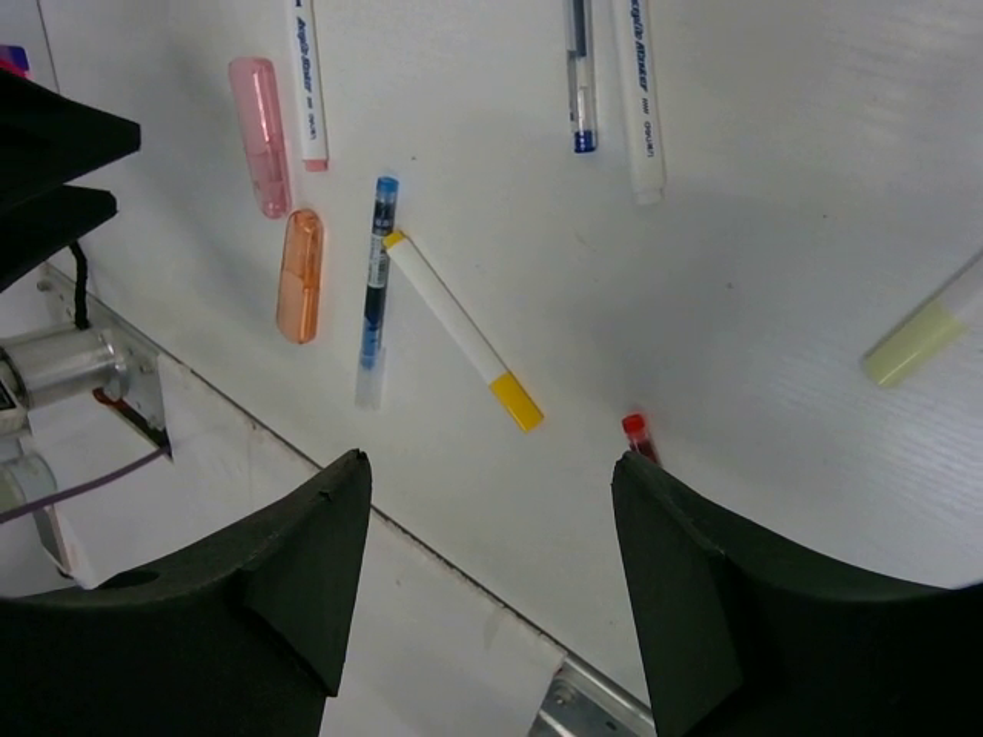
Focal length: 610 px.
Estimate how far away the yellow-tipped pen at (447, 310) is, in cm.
30.8
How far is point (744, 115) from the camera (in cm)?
20.4
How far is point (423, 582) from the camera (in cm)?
40.3
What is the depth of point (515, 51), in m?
0.241
